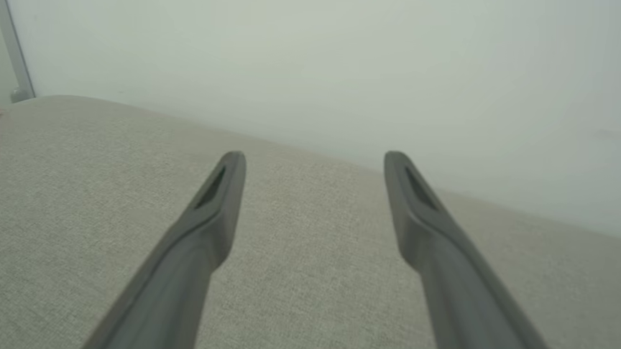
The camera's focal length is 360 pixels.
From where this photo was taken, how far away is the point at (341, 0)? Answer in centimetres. about 52.0cm
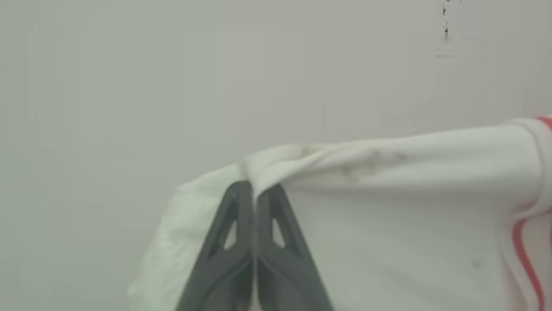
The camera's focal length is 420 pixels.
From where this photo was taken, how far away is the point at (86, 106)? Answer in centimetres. about 50.4cm
